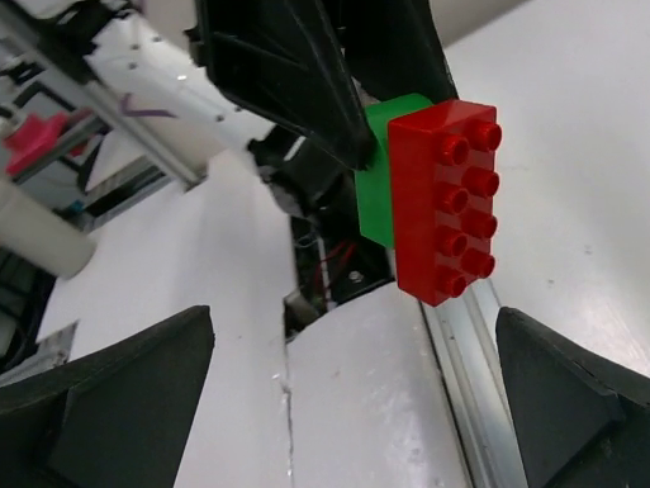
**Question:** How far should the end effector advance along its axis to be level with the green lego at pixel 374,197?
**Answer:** That'd be 4.7 cm.

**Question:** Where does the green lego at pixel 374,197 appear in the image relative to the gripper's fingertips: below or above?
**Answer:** The green lego at pixel 374,197 appears above the gripper's fingertips in the image.

